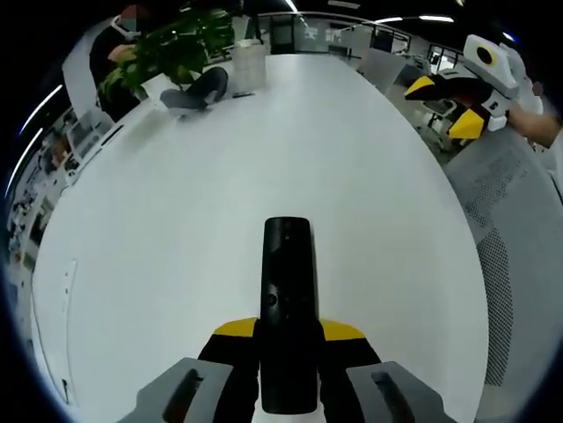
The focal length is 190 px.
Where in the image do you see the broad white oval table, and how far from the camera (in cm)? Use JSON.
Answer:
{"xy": [176, 229], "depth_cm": 16.7}

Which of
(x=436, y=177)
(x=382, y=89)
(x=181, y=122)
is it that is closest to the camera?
(x=436, y=177)

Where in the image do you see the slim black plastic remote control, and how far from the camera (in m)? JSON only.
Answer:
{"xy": [287, 308], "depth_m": 0.107}

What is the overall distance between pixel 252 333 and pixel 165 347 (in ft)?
0.334

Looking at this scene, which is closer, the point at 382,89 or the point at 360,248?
the point at 360,248

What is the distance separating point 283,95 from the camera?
335 millimetres

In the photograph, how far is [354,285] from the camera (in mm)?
138

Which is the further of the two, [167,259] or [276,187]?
[276,187]

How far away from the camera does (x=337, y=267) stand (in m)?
0.147

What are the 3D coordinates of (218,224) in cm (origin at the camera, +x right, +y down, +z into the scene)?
(-7.0, -0.4, 16.9)

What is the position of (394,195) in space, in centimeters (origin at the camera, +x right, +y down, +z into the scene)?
(11.6, -3.8, 18.4)

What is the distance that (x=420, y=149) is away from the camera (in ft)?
0.778

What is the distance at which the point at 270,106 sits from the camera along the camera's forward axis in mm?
302

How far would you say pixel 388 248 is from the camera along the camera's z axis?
0.502ft

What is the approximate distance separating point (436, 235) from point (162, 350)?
293mm

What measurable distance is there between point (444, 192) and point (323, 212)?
18.7 cm

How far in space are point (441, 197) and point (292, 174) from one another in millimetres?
198

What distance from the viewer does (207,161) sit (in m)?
0.219

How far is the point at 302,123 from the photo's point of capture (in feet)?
0.854
